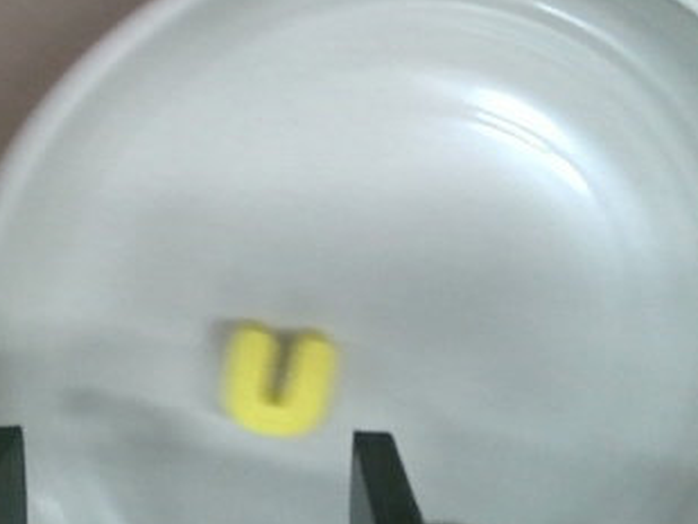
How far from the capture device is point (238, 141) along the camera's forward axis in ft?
0.63

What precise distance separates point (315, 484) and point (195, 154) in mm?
86

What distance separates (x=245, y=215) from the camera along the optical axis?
0.20 meters

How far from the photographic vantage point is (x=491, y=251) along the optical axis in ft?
0.69

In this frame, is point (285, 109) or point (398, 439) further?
point (398, 439)

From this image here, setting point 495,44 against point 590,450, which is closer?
point 495,44

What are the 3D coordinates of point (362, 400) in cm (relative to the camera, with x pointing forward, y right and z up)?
(21.6, 0.3, -3.3)

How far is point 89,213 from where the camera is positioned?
0.18 metres

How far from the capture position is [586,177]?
0.691 ft

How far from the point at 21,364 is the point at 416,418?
0.308ft

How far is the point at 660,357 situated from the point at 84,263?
5.52 inches

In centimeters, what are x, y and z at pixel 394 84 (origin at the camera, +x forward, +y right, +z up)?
(19.6, 1.0, 4.0)

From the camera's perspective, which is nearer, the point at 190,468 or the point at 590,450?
the point at 190,468

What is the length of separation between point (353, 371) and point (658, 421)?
7.8 cm

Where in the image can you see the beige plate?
(538,177)

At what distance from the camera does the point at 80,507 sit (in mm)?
203

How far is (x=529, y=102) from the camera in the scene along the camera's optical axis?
20.3 centimetres

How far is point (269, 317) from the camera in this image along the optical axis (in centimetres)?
20.5
